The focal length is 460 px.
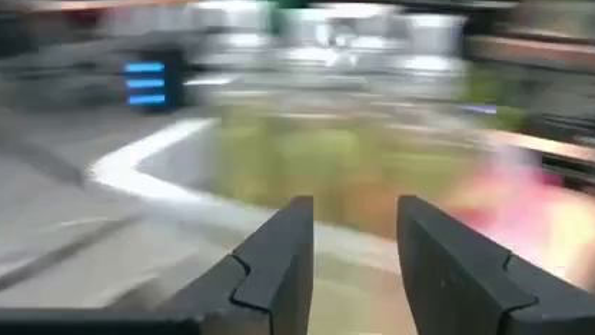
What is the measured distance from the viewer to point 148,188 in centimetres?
28.8

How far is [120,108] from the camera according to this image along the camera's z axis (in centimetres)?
366.5

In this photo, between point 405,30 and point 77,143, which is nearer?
point 405,30

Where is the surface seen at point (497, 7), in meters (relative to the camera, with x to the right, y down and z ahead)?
(1.508, -1.204, 3.358)

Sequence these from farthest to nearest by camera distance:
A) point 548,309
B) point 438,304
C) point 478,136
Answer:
point 478,136 → point 438,304 → point 548,309

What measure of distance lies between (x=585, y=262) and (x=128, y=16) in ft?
11.943

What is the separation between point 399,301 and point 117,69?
373.9 cm

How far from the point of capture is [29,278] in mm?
1827

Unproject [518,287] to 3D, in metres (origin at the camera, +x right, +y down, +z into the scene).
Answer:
(0.030, 0.016, 0.063)

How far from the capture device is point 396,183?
0.255m

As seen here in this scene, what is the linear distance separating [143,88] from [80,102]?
20.22 inches

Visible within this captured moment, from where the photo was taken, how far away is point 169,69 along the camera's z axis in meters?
3.466

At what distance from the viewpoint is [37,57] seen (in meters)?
3.328

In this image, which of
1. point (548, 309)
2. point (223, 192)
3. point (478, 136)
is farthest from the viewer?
point (223, 192)

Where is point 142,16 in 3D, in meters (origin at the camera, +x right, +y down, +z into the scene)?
(-1.200, -1.173, 3.565)

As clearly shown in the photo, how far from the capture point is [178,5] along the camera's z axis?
3695mm

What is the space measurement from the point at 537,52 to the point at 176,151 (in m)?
1.709

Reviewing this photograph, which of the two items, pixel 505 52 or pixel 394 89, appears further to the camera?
pixel 505 52

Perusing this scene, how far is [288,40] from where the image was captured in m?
0.273

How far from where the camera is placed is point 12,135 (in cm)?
312.6

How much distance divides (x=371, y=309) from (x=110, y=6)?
3.655 m

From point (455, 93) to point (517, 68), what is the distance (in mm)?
1744
